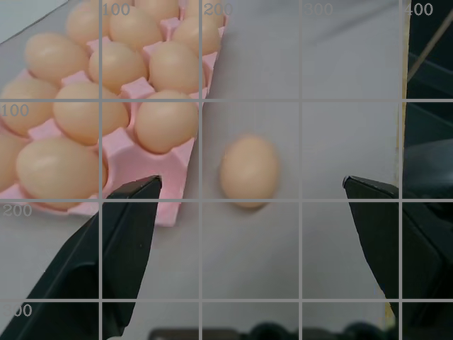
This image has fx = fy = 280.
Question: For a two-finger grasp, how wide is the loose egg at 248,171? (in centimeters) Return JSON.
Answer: {"result_cm": 3.5}

